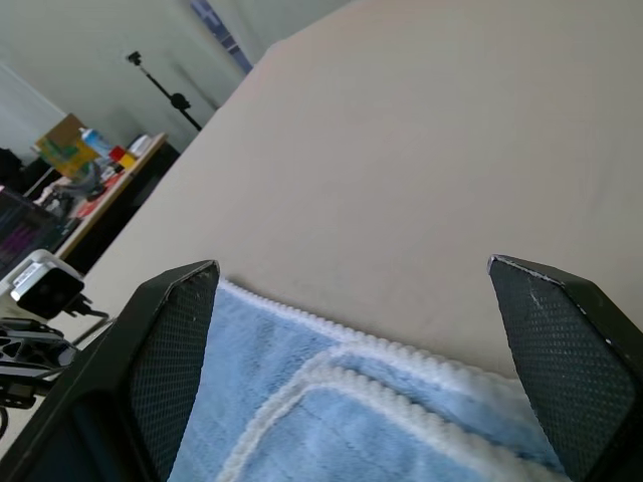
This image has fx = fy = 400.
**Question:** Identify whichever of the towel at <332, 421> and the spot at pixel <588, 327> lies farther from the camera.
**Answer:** That would be the towel at <332, 421>.

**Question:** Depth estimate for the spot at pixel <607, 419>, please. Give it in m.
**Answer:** Somewhere near 0.06 metres.

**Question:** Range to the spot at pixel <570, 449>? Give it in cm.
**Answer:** Approximately 7 centimetres.

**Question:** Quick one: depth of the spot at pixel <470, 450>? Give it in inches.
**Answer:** The camera is 5 inches from the spot at pixel <470, 450>.

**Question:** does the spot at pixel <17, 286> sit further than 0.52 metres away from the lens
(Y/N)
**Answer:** N

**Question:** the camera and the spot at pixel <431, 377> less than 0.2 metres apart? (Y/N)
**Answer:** Y

